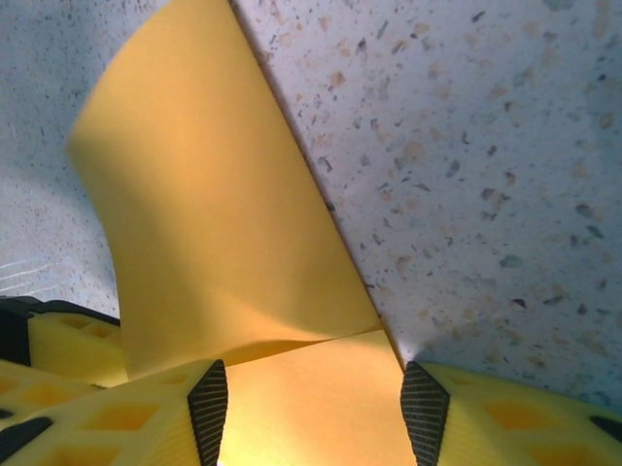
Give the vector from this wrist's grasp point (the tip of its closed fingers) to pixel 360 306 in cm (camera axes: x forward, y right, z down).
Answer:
(0.3, 1.1, -1.7)

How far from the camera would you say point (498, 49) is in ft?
0.209

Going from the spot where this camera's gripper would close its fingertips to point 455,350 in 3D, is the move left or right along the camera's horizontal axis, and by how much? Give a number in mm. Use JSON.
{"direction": "right", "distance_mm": 30}

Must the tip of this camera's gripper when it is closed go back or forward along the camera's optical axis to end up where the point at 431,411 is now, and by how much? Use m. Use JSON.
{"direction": "back", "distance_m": 0.017}

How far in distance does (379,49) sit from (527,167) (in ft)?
0.122

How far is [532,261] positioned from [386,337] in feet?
0.127

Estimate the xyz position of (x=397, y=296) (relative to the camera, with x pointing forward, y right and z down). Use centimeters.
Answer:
(8.9, 2.0, 1.4)

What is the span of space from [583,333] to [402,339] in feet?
0.121

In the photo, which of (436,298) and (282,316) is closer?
(436,298)

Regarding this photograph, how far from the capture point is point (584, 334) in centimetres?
6.6

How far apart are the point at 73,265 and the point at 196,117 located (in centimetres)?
18.4

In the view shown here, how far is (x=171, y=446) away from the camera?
6.1cm

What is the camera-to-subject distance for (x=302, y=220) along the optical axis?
10.0cm

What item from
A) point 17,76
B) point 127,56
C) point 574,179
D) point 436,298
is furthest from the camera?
point 17,76

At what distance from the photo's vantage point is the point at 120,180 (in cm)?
15.0

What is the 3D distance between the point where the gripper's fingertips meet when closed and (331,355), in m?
0.010

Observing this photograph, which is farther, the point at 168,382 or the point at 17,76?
the point at 17,76

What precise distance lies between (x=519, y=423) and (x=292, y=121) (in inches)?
3.17

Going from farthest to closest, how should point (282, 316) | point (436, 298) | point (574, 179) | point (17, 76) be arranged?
point (17, 76) > point (282, 316) > point (436, 298) > point (574, 179)

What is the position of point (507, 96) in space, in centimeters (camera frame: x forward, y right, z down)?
(6.5, 3.4, -2.4)

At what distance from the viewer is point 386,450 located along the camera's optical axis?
0.328 feet

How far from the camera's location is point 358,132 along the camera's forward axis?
0.085 m

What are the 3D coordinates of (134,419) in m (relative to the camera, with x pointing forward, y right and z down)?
(0.068, -0.032, 0.033)

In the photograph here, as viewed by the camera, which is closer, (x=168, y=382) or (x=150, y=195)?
(x=168, y=382)

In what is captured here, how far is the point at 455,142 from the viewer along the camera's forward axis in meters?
0.072

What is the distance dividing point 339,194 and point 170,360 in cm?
9.3

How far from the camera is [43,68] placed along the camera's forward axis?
19.3cm
